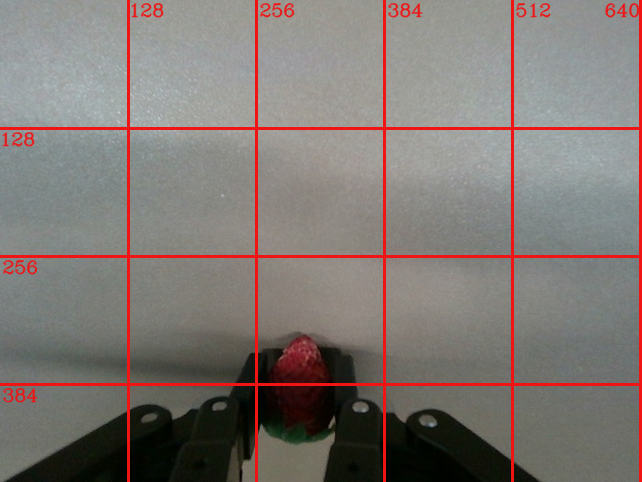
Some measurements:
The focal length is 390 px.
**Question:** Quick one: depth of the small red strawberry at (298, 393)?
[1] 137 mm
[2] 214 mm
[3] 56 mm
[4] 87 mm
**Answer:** 1

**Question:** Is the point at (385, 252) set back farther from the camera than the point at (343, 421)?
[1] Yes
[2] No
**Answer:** 1

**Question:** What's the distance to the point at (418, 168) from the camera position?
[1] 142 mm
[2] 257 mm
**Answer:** 1

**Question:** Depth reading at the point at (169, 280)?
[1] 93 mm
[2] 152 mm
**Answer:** 2

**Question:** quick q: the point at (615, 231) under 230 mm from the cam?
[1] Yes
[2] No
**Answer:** 1

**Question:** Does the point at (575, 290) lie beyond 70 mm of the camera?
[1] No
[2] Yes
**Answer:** 2

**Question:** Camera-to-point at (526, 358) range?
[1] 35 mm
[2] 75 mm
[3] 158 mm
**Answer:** 3

